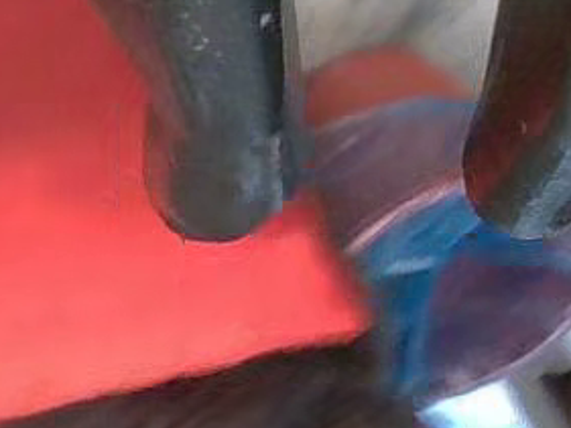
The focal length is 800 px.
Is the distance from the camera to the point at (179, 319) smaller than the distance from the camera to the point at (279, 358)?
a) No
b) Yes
b)
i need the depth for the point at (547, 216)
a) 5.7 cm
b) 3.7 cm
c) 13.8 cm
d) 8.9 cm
d)
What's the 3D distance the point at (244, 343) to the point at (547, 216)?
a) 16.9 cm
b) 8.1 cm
a)
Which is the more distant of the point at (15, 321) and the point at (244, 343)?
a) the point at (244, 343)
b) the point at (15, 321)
a)
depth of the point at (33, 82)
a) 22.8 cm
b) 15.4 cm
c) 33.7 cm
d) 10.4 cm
a)
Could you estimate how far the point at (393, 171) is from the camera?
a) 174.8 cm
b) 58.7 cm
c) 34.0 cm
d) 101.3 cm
b)
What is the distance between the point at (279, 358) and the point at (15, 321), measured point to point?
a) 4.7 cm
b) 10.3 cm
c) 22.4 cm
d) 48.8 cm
b)
